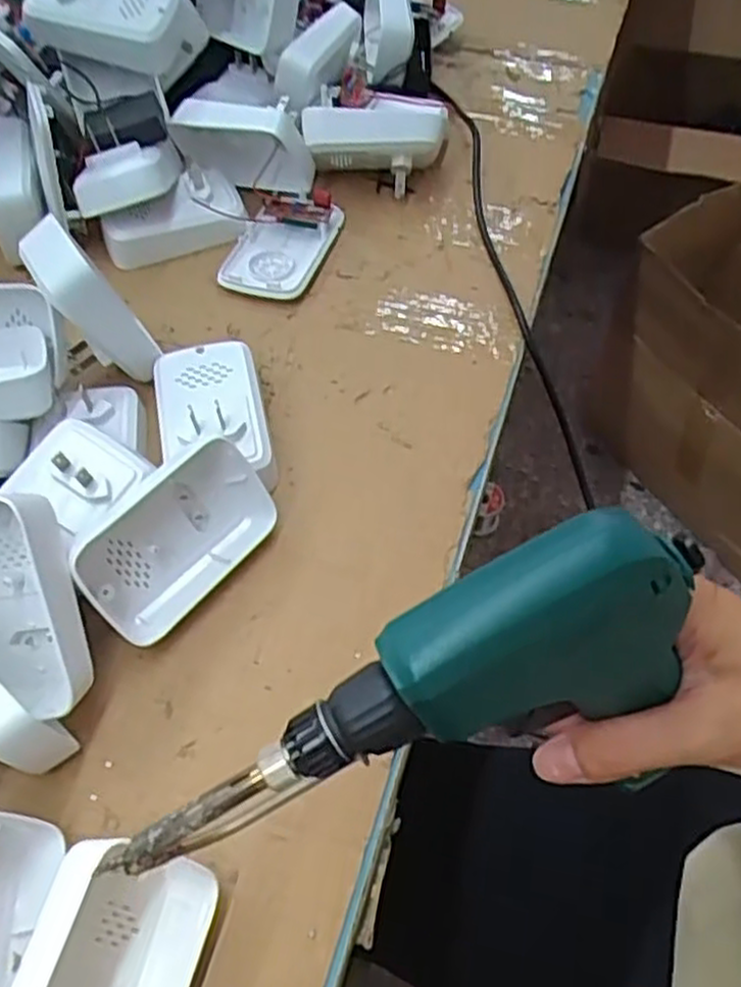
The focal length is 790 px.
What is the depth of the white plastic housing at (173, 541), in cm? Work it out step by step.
Edges: (98, 612), (251, 466)
True span ≈ 10.0 cm
Span in the image = √((251 − 98)² + (612 − 466)²) = 211 px
Depth = focal length × true span ÷ span in the image = 790 × 10.0 ÷ 211 = 37.4 cm
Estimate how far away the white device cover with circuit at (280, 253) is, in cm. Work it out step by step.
Edges: (218, 284), (343, 212)
True span ≈ 9.1 cm
Span in the image = √((343 − 218)² + (284 − 212)²) = 144 px
Depth = focal length × true span ÷ span in the image = 790 × 9.1 ÷ 144 = 49.9 cm
